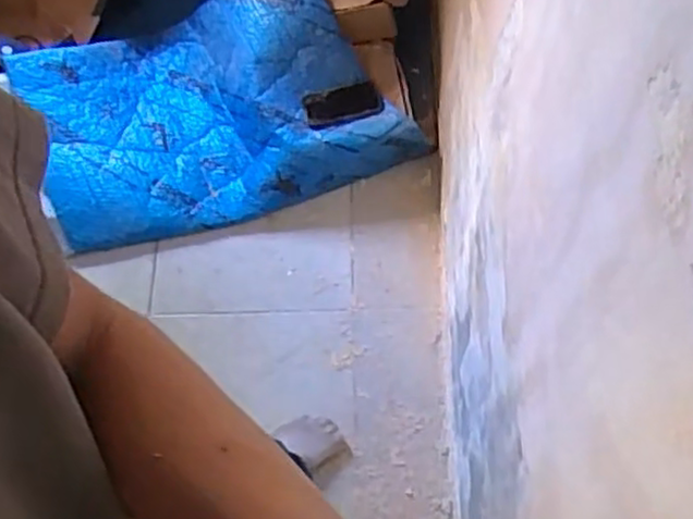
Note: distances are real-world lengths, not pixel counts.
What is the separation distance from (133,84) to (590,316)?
1393 mm

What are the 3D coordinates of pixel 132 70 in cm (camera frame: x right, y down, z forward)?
(-48.6, -43.4, 173.5)

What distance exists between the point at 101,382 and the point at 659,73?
0.36 m

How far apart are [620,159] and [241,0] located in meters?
1.31

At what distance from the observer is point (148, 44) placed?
1752 millimetres

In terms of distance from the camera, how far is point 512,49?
0.88 meters

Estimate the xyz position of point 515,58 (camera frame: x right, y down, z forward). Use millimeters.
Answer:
(195, -232, 864)

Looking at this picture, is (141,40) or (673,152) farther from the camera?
(141,40)

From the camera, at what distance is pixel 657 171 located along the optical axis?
0.46 meters

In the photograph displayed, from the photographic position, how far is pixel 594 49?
0.56m

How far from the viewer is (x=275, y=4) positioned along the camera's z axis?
1630 millimetres

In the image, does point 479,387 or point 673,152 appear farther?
point 479,387

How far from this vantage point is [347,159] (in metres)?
1.58

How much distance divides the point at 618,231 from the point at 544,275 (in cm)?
23.4

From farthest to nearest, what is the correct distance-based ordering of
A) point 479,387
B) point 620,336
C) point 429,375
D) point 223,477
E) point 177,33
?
point 177,33 → point 429,375 → point 479,387 → point 620,336 → point 223,477

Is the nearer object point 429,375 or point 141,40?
point 429,375

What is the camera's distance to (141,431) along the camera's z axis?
36.4 cm

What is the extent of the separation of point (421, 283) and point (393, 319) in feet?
0.30

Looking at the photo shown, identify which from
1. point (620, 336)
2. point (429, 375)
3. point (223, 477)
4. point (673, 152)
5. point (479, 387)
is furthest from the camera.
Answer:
point (429, 375)

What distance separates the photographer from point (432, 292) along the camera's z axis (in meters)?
1.52

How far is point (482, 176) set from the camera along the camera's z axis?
1.13m

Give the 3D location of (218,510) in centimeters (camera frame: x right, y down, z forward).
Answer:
(-5.4, 10.6, 34.4)

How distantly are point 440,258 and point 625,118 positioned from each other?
1.05m
